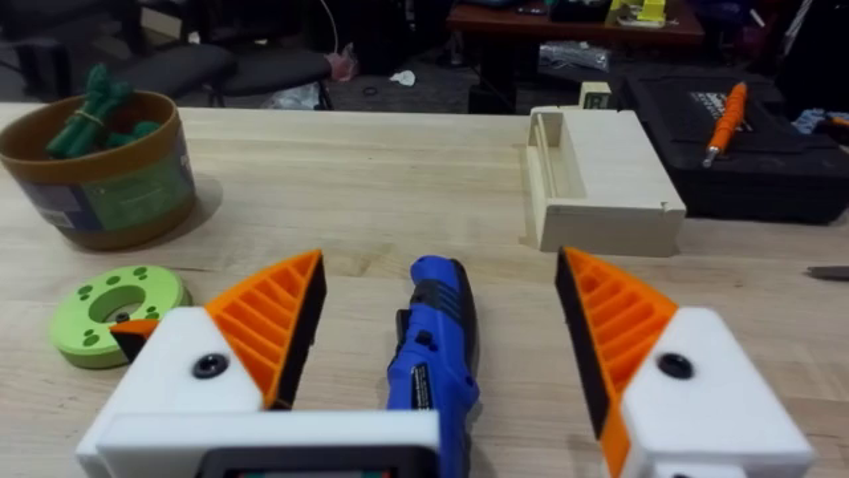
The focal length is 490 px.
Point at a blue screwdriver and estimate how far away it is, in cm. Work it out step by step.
Position in the image: (431, 347)
Edges: (389, 364), (475, 367)
Size in the image = √((475 − 389)² + (367 − 364)²) = 86 px
True size ≈ 5.6 cm
Distance from the camera = focal length × true size / size in the image = 490 × 5.6 / 86 = 31.9 cm
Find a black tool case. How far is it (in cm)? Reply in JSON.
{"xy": [743, 133], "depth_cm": 46.0}
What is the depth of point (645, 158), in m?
0.449
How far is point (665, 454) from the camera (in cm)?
10.0
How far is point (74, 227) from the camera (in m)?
0.408
